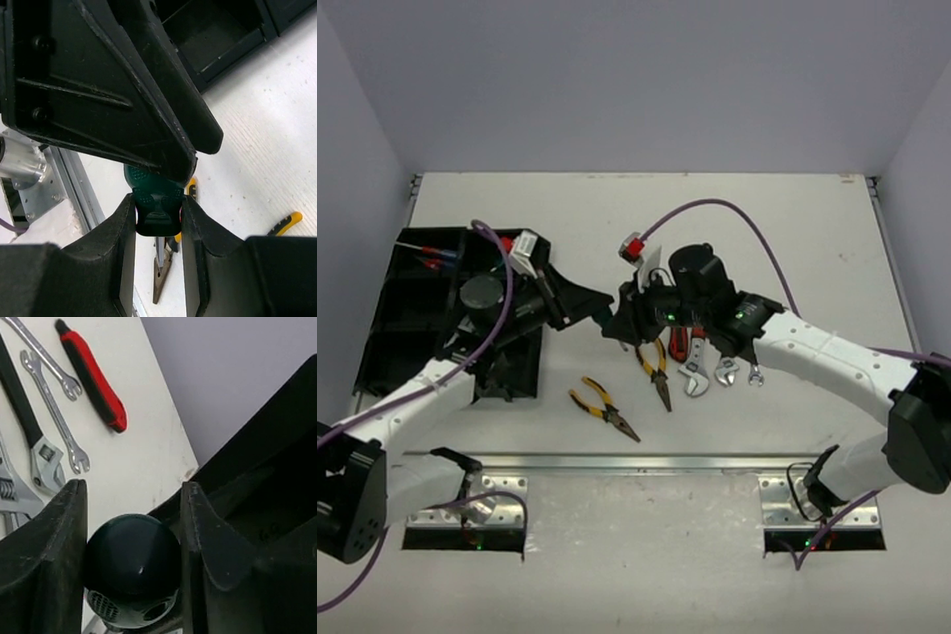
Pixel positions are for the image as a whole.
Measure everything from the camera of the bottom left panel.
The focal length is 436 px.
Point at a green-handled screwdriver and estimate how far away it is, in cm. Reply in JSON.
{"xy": [130, 563], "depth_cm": 13.0}
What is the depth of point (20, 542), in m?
0.092
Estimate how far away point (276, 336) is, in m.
0.727
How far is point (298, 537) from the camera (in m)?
0.154
